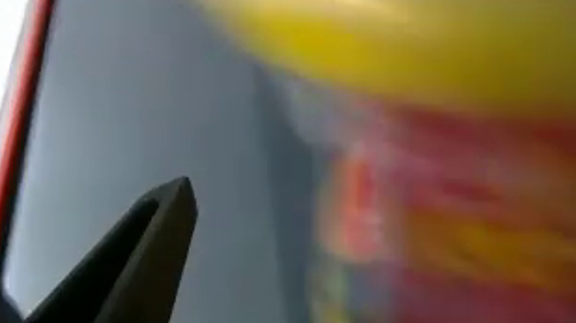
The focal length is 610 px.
Operator: If I'm looking through this camera, how far away is the spot at (264, 189)?
Robot: roughly 0.300 m
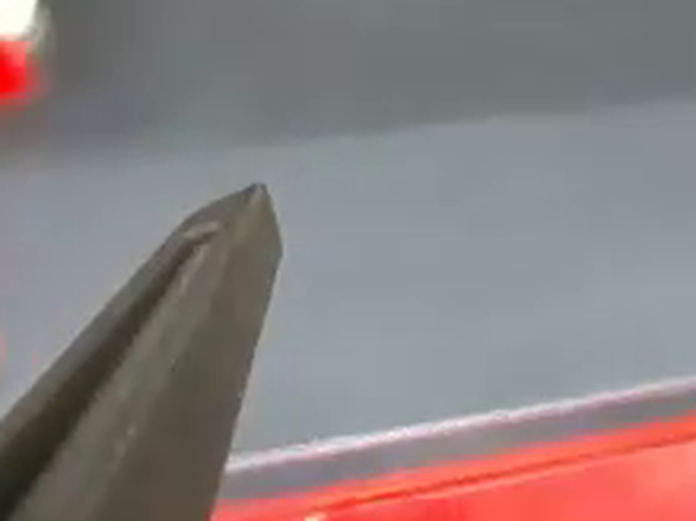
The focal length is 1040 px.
Operator: If I'm looking through this camera, how far away is the spot at (170, 335)?
Robot: roughly 0.107 m
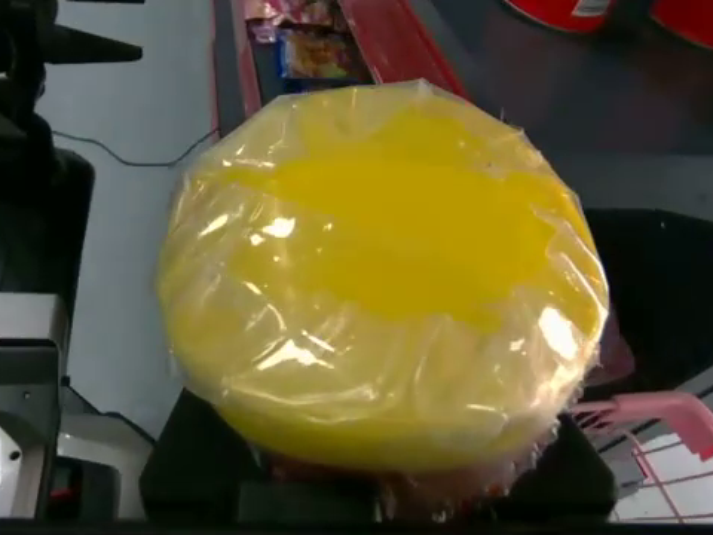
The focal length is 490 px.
Operator: If I'm looking through this camera, how far away is the spot at (137, 149)?
Robot: roughly 1.391 m
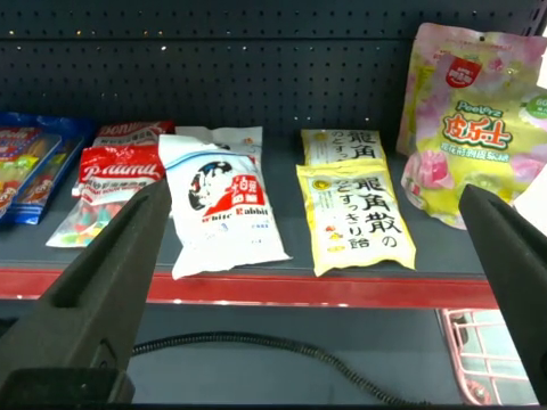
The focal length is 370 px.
Operator: If I'm looking through this camera, how far away is the spot at (272, 316)?
Robot: roughly 0.779 m
